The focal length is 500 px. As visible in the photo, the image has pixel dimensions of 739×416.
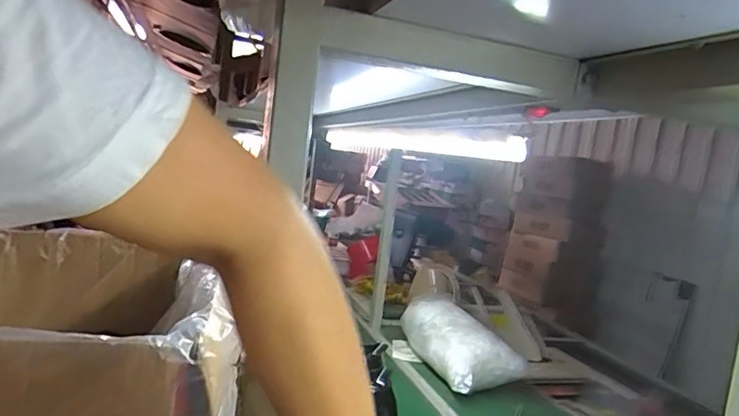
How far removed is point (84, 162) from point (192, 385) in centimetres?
39.5

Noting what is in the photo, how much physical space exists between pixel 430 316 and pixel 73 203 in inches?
53.11

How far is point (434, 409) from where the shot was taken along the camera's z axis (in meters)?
1.26

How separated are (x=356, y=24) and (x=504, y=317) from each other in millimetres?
1903

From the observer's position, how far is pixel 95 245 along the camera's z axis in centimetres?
104.7

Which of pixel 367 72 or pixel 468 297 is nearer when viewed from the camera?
pixel 367 72

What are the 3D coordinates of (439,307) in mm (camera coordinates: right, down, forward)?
(211, 298, 1515)

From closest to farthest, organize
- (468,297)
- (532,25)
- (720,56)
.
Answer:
(720,56) < (532,25) < (468,297)

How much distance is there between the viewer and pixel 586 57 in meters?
0.42

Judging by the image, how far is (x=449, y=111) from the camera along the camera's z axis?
70.3 centimetres

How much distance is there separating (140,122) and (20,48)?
51 millimetres

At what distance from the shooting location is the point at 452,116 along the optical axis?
71.1 centimetres

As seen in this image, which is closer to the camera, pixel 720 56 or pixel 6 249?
pixel 720 56

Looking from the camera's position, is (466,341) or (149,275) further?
(466,341)

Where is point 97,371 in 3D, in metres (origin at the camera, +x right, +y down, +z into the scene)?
(-0.277, 0.167, 0.502)

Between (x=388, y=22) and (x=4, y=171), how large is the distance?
0.894 ft

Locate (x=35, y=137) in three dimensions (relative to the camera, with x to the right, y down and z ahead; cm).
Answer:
(-13.3, -2.8, 19.5)

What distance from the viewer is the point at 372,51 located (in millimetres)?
373

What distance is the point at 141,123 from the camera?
0.22m

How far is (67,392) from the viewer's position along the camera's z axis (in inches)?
19.50

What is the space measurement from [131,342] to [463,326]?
1058 millimetres

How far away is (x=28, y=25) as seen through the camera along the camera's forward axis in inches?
7.25

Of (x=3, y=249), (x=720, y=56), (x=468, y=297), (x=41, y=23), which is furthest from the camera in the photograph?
(x=468, y=297)
